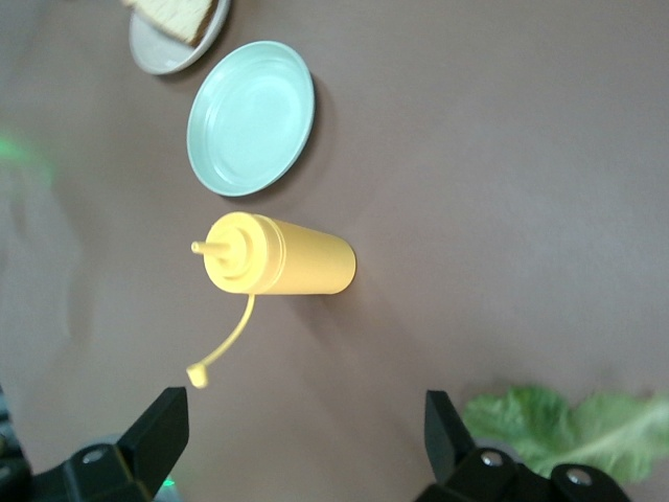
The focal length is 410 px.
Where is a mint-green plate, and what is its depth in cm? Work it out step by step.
Pixel: (252, 114)
Edges: (214, 191), (287, 46)
Span in pixels = √((287 − 214)² + (191 − 46)²) = 162 px
True span ≈ 19.9 cm
Distance = focal length × true span / span in pixels = 410 × 19.9 / 162 = 50.4 cm
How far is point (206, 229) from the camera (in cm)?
54.9
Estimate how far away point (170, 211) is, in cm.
58.7
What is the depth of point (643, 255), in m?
0.32
